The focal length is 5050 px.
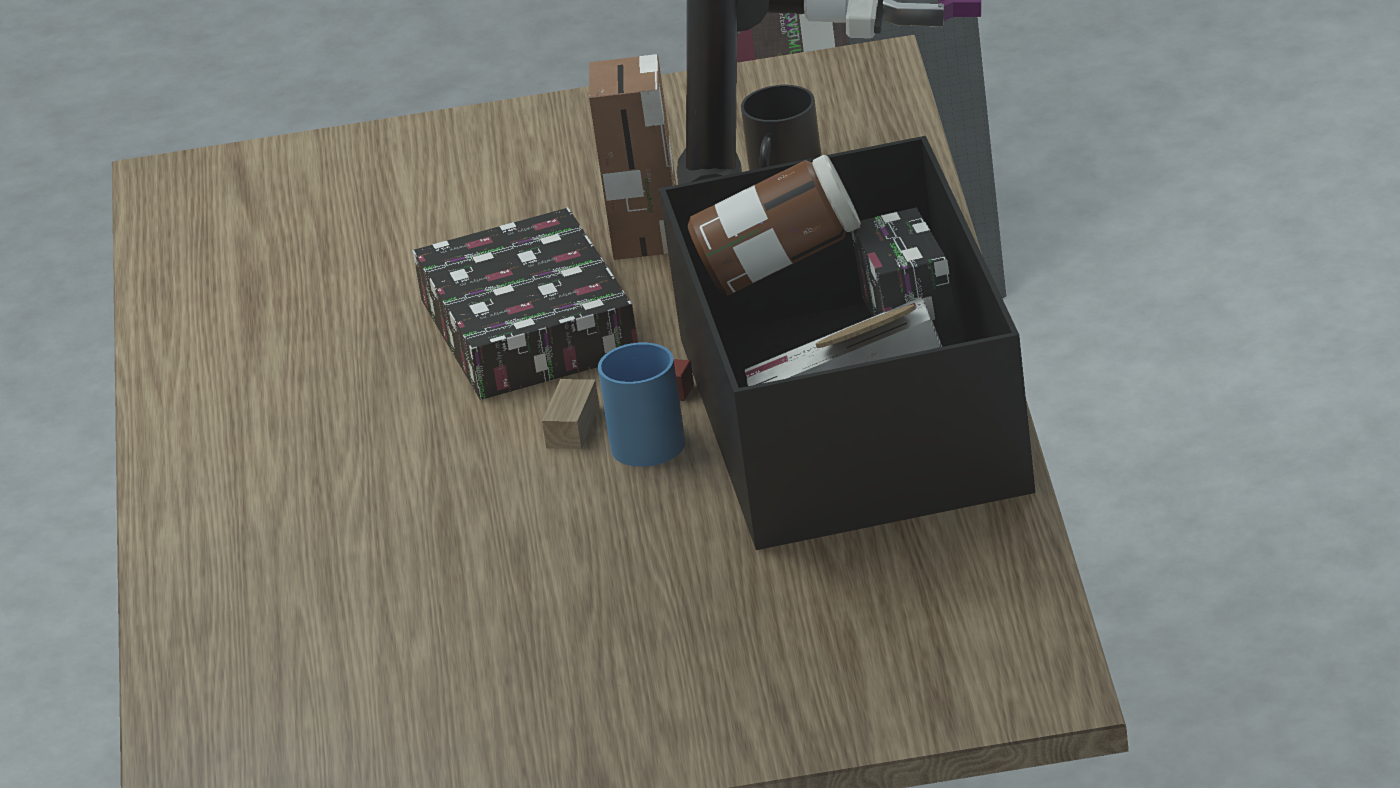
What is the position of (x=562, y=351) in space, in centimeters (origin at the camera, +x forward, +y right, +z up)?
(482.8, -13.1, 4.1)

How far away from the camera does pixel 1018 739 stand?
4.27 metres

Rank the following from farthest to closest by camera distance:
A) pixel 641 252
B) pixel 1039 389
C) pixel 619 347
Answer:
pixel 1039 389
pixel 641 252
pixel 619 347

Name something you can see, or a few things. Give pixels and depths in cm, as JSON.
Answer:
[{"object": "block", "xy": [570, 414], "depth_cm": 472.7}]

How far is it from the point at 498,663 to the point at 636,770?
21.7cm

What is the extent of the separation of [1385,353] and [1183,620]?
0.60 m

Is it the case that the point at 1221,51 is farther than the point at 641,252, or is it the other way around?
the point at 1221,51

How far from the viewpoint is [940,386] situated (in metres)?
4.50

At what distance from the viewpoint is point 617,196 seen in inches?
195.94

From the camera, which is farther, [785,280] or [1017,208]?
[1017,208]

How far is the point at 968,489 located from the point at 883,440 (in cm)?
10.0

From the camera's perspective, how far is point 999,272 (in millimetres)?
6382

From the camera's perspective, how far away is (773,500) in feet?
14.86

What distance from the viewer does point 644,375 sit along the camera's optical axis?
15.482ft

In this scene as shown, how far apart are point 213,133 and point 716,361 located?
257.7 centimetres

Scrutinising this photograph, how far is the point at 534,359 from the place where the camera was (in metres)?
4.82

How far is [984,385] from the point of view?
450.9 centimetres

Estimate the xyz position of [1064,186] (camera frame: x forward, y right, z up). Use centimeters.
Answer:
(662.3, 47.8, 27.2)
